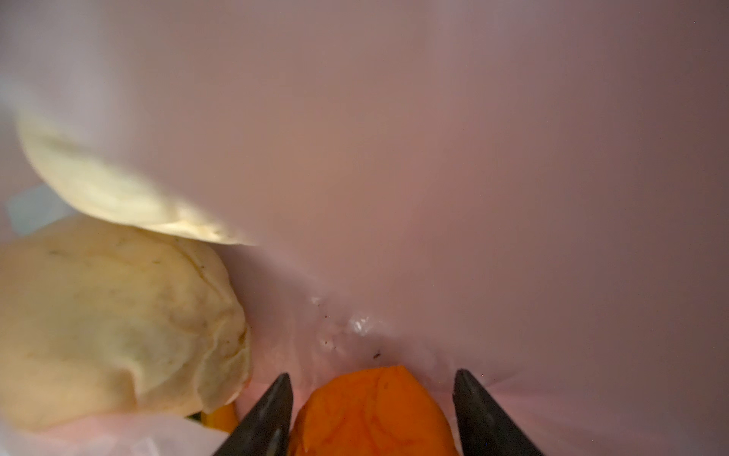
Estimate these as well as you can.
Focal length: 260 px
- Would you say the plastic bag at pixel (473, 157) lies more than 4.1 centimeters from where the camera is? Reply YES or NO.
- YES.
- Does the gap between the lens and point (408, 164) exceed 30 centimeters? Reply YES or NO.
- NO.
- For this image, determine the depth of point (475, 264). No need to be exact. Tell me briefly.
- Depth: 11 centimeters.
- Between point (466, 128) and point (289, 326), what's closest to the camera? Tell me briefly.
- Point (466, 128) is closer to the camera.
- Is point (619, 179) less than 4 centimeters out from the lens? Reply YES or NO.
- NO.
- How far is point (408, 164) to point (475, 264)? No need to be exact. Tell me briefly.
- Around 5 centimeters, point to point.
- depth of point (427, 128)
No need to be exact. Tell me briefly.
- Close to 10 centimeters.
